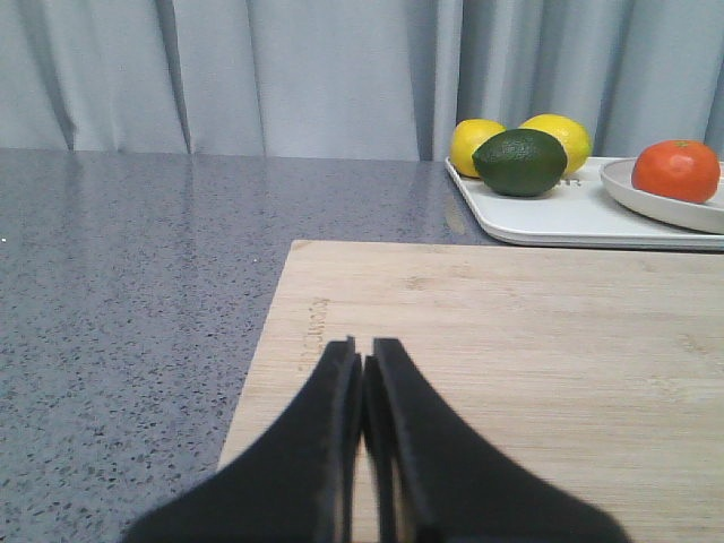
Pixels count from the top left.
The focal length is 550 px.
(1) how far away is point 635,338 from point 427,398
[a] 8.4 cm [b] 13.8 cm [c] 5.1 cm [d] 22.6 cm
Solution: d
(2) How far away does point 427,398 sit from the point where this was shot?
[a] 18.5 cm [b] 9.3 cm
Solution: b
(3) Which object, point 336,502 or point 316,343, has more distance to the camera?
[a] point 316,343 [b] point 336,502
Solution: a
(4) Can you measure point 606,27 to point 119,61?
[a] 80.0 cm [b] 39.2 cm [c] 56.0 cm [d] 114.2 cm
Solution: c
(5) How far is point 635,338 from where the picture was taken?
[a] 61.2 cm [b] 28.0 cm [c] 133.5 cm
Solution: b
(6) Report the depth value at point 447,499.
[a] 1.5 cm [b] 6.4 cm [c] 2.5 cm [d] 4.0 cm
Solution: b
(7) what is distance between point 336,502 and point 316,343
[a] 36.1 cm [b] 66.0 cm [c] 120.7 cm [d] 19.7 cm
Solution: d
